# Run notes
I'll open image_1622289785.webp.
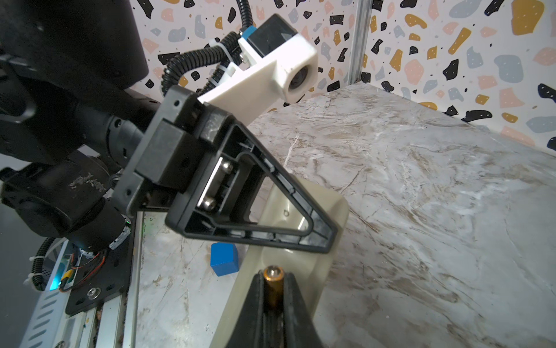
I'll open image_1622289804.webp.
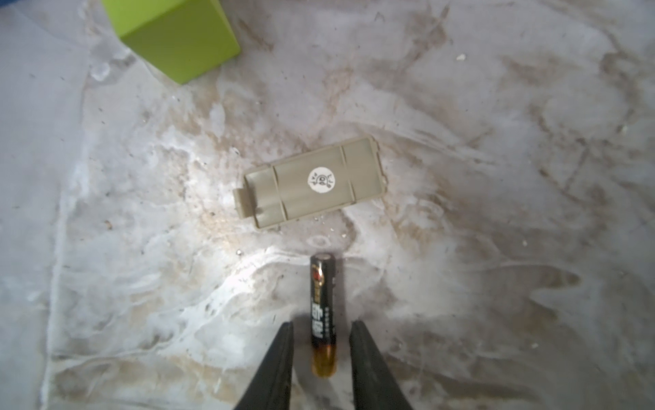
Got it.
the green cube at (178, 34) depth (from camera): 7.6 centimetres
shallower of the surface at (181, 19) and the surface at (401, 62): the surface at (181, 19)
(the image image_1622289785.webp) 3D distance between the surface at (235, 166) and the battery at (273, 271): 5.5 centimetres
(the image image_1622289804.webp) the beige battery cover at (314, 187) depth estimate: 9.5 centimetres
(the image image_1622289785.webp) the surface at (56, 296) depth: 26.7 centimetres
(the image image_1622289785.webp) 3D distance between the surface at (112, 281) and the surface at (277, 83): 32.5 centimetres
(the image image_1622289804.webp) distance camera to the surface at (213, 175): 9.8 centimetres
